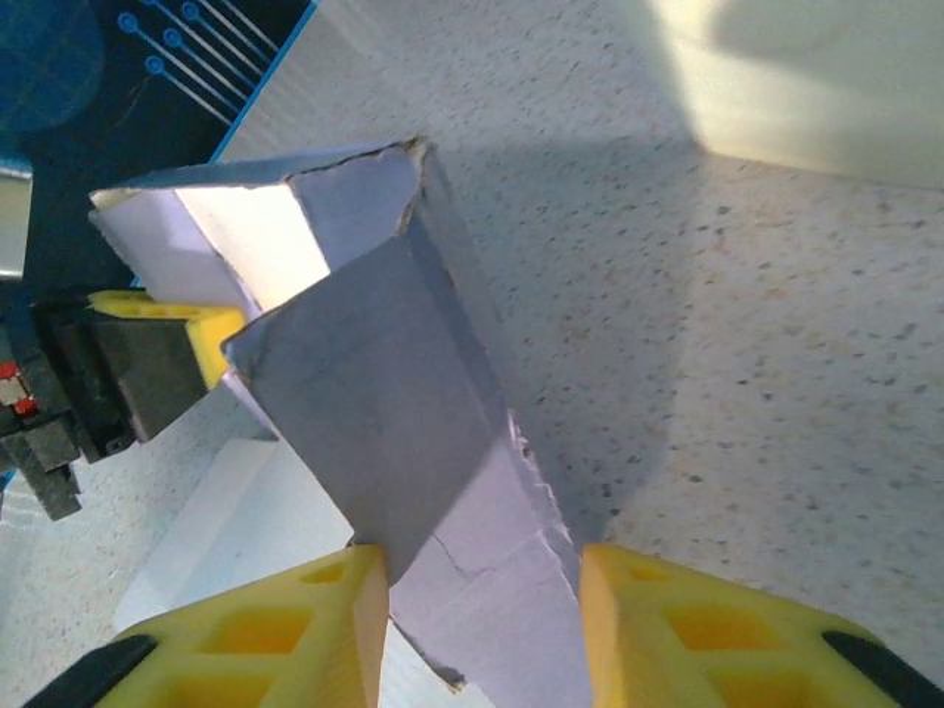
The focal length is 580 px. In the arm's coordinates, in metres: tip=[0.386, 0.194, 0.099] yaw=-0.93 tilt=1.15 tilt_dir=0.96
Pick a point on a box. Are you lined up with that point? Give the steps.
Box: at (429, 444)
Going straight down, the gripper lands at: (539, 593)
Offset right in the picture ≈ 0.001 m
Offset up in the picture ≈ 0.017 m
Picture right, in the arm's axes = (cos(yaw), sin(yaw)) = (cos(-0.93), sin(-0.93)) = (0.598, -0.802)
Picture up, in the arm's axes = (-sin(yaw), cos(yaw)) = (0.802, 0.598)
Move = offset right × picture right + offset up × picture up = 0.001 × (0.598, -0.802) + 0.017 × (0.802, 0.598) = (0.014, 0.009) m
Goal = tip + move = (0.386, 0.194) + (0.014, 0.009) = (0.400, 0.203) m
Distance to move = √(0.014² + 0.009²) = 0.017 m
Lined up (within 0.02 m)? 0.017 < 0.02, so yes
